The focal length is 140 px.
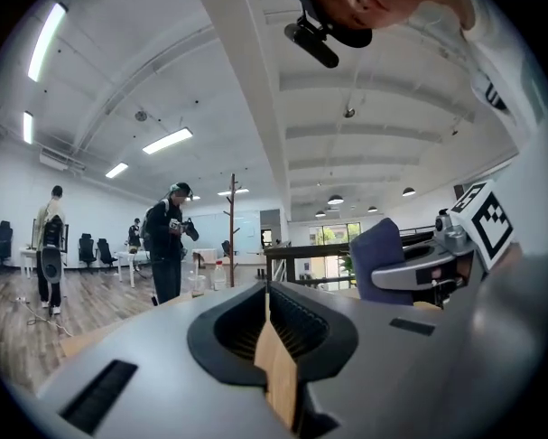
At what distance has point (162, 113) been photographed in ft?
6.26

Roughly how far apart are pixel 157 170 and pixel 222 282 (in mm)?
5452

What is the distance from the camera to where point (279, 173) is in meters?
2.24

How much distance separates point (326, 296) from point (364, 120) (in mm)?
4394

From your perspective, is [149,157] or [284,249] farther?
[149,157]

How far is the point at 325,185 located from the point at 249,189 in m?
3.33

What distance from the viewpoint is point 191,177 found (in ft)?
15.58

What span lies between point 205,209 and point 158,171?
254.8 centimetres

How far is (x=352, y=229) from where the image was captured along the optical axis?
6235 mm

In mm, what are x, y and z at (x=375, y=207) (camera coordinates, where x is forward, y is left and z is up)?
(6260, -5312, 630)

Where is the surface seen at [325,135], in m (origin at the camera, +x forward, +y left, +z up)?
(3.144, -1.366, 2.219)

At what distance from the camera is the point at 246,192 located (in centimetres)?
588.8

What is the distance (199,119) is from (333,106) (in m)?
3.00

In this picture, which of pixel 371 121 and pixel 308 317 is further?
pixel 371 121

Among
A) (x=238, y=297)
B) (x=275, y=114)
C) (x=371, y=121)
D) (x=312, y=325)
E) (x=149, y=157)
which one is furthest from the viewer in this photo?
(x=149, y=157)

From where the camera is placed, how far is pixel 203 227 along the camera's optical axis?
18.470 ft

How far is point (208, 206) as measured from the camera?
5.83 meters

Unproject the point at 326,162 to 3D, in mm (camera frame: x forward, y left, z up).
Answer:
(4294, -1789, 1949)

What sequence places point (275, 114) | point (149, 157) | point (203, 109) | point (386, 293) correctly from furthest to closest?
point (149, 157), point (203, 109), point (275, 114), point (386, 293)

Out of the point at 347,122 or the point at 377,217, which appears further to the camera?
the point at 377,217

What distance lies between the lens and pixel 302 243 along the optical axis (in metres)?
6.13

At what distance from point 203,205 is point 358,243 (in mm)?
6638

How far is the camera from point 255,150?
380.7cm
